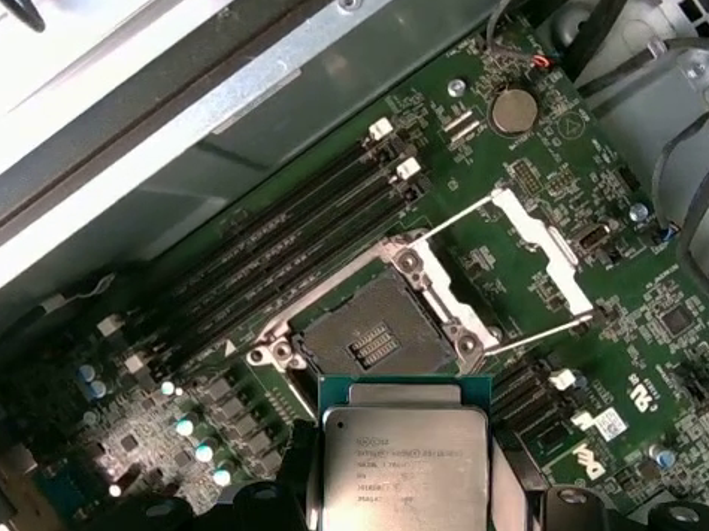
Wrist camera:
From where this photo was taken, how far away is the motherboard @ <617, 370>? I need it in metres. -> 0.275
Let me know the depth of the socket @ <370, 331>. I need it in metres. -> 0.274
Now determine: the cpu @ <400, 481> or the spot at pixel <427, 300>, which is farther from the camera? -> spot at pixel <427, 300>
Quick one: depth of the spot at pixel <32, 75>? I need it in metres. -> 0.299
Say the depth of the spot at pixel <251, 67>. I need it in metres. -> 0.122
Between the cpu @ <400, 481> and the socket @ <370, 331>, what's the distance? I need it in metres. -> 0.128
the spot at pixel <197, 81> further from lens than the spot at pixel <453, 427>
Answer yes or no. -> no
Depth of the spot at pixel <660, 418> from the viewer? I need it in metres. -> 0.276
